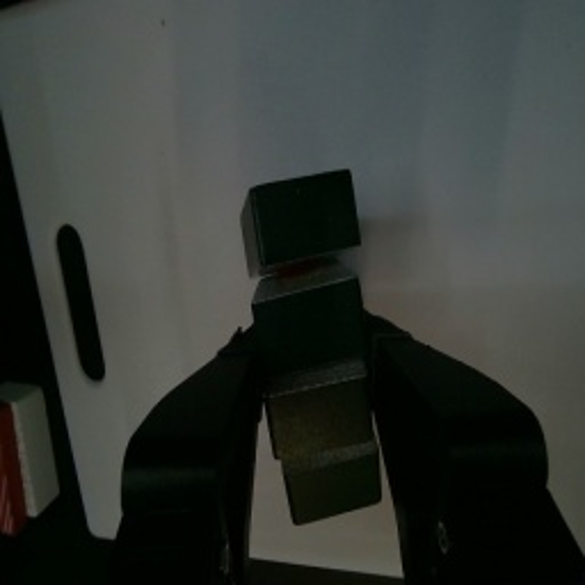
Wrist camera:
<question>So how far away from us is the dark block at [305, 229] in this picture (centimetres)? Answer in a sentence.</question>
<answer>The dark block at [305, 229] sits 11.2 cm from the camera.</answer>
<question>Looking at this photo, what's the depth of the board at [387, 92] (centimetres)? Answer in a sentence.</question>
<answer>The range from the camera to the board at [387, 92] is 16.8 cm.</answer>
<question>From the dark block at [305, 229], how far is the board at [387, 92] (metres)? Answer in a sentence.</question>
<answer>The vector from the dark block at [305, 229] to the board at [387, 92] has a length of 0.089 m.</answer>
